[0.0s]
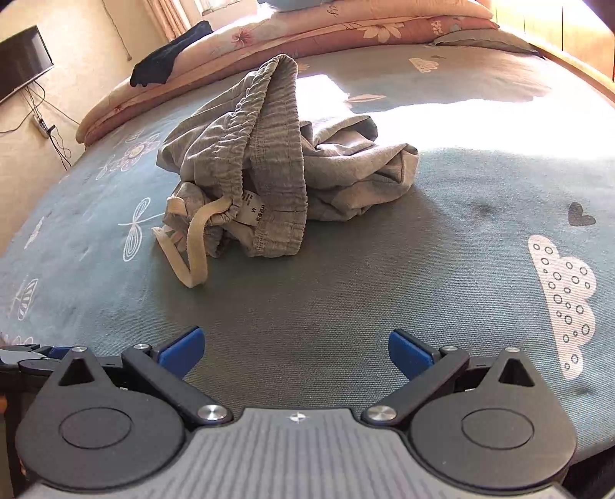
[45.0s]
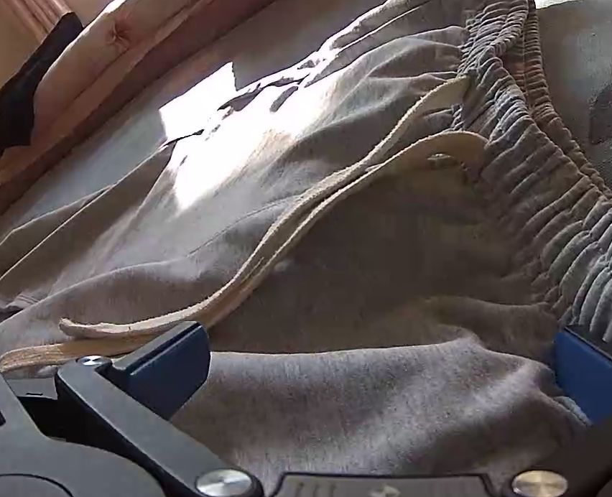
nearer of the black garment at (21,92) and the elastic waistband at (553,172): The elastic waistband.
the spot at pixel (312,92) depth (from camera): 15.2 inches.
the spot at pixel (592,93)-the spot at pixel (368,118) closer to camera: The spot at pixel (592,93).
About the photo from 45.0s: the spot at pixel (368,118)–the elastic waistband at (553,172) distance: 4.8 inches.
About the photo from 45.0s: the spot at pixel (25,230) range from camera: 24.5 inches.
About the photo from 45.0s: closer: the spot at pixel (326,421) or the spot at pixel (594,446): The spot at pixel (594,446).
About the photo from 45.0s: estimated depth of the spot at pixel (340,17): 21.2 inches.
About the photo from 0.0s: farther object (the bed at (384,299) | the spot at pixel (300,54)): The spot at pixel (300,54).
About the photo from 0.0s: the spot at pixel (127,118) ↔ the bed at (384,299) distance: 53.9 inches.
